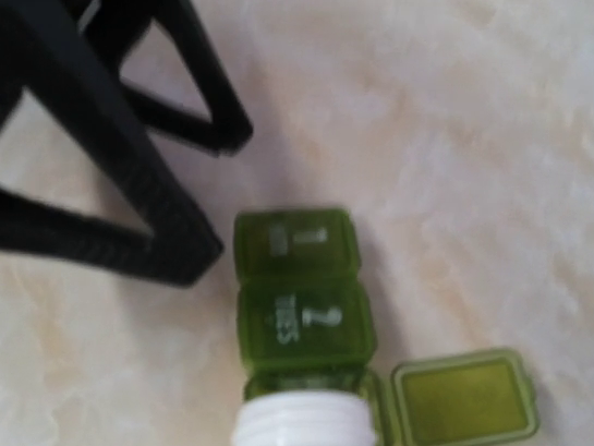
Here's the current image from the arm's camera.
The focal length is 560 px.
- Give the depth of pixel [55, 376] relative to the camera. (in centimetres) Number only.
= 17
- Which has the lower depth value, pixel [64, 401] or pixel [528, 80]?
= pixel [64, 401]
- Give me the depth of pixel [464, 300]. (in centimetres) Number only.
= 20
